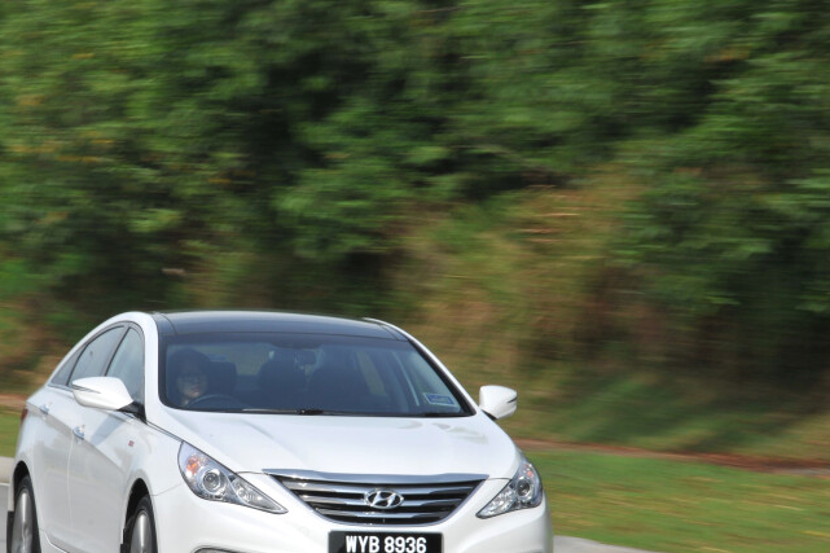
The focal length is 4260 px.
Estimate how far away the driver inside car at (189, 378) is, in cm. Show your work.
Edges: (192, 348), (188, 408)
True size ≈ 30.3 cm
Size in pixels = √((192 − 188)² + (408 − 348)²) = 60 px
Depth = focal length × true size / size in pixels = 4260 × 30.3 / 60 = 2151.3 cm
